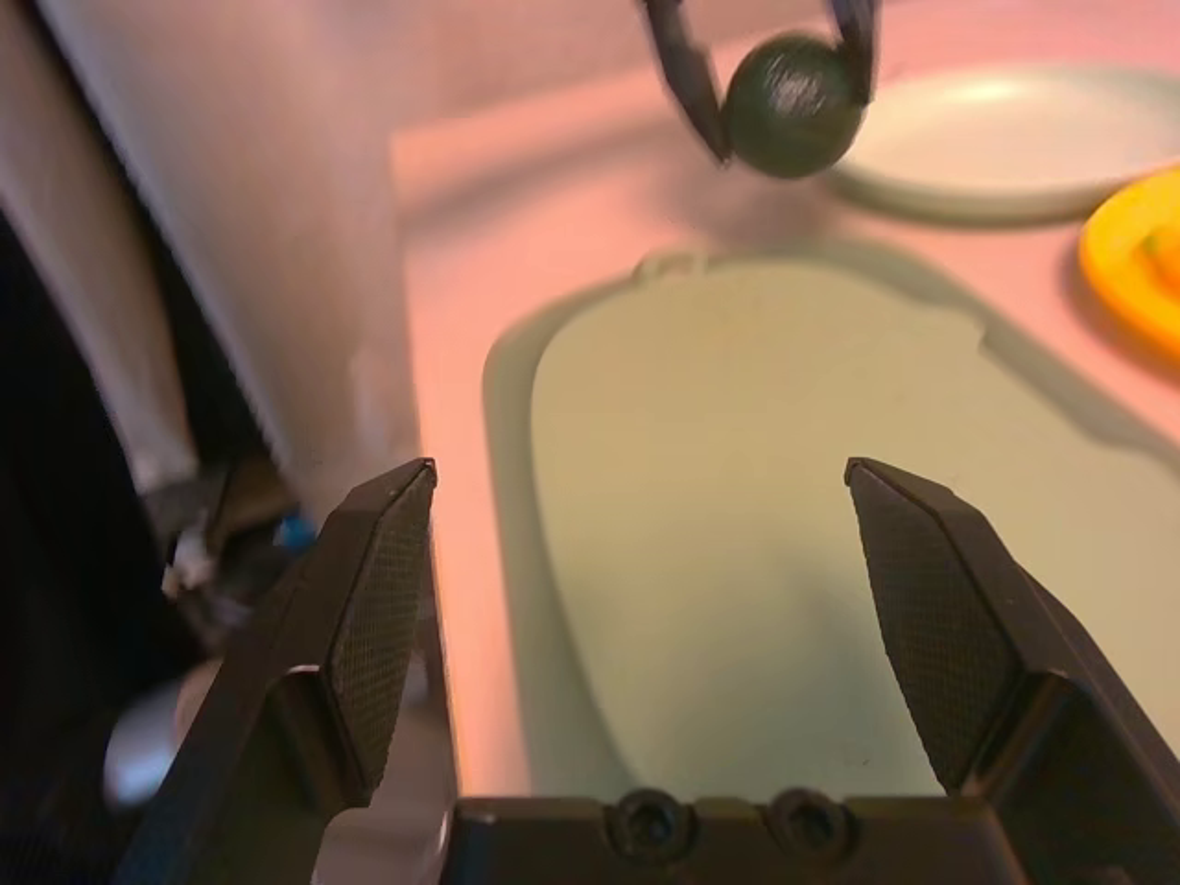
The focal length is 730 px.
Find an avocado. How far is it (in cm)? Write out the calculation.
Location: (793, 111)
Edge pixels: (768, 42), (814, 172)
Span in the image = √((814 − 768)² + (172 − 42)²) = 138 px
Physical span ≈ 5.6 cm
Depth = focal length × physical span / span in the image = 730 × 5.6 / 138 = 29.6 cm
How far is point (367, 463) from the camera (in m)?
1.118
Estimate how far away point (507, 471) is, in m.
0.285
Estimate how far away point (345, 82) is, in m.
0.804
